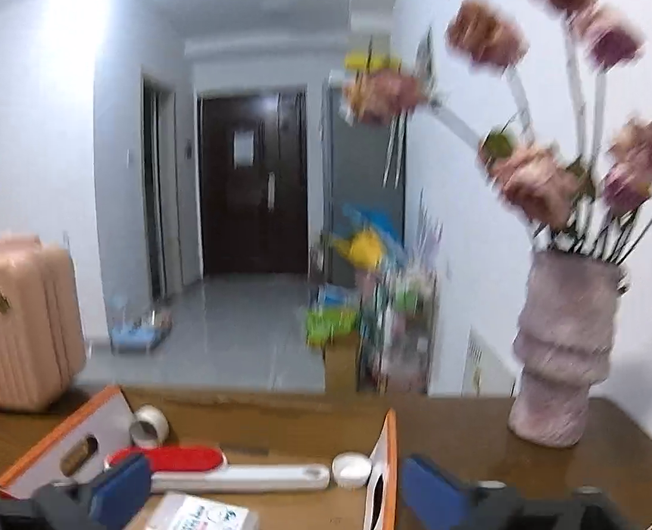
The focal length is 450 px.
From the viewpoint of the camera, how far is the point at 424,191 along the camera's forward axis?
7.908 ft

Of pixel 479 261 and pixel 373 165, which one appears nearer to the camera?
pixel 479 261

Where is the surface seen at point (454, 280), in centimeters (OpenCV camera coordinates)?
(53.2, 5.2, 179.1)

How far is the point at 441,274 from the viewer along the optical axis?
2.003 meters

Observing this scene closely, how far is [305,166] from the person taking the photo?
186.09 inches

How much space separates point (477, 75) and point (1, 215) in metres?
2.999

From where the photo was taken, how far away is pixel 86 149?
2.483m

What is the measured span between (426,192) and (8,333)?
2.178m

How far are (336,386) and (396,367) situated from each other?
31.8 cm

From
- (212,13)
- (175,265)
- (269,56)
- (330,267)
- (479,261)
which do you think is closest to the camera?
(479,261)

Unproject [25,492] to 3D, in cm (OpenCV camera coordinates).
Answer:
(-26.5, 19.0, 28.6)

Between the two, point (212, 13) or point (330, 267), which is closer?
point (330, 267)

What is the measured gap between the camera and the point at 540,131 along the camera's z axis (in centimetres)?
97.4

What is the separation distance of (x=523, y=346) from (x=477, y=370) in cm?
93.3

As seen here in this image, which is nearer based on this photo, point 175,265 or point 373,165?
point 373,165

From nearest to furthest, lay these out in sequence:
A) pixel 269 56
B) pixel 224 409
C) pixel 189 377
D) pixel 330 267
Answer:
pixel 224 409 → pixel 189 377 → pixel 330 267 → pixel 269 56

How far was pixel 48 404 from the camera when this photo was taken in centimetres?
52.1

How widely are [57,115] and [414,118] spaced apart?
2.266m

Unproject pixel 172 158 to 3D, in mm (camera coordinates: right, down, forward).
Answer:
(-1437, -1077, 4031)

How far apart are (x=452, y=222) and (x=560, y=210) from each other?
62.05 inches

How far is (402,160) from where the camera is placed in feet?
9.781

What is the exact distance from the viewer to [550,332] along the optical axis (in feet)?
1.530

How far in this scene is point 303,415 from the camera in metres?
0.454
